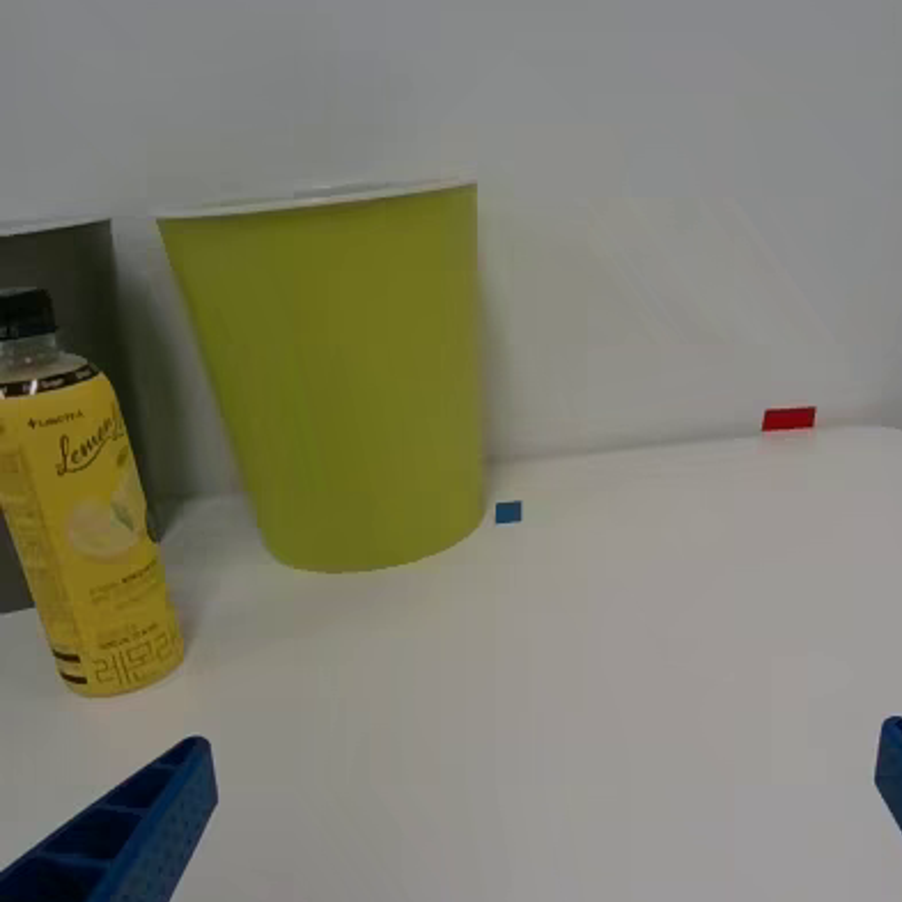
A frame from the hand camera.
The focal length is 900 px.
- Where is the yellow bottle relative to the light green bin located at x=345, y=370 in the image, left or right?
a. left
b. right
- a
- Is the measured width of the light green bin located at x=345, y=370 above 40 cm?
a. No
b. Yes
- a
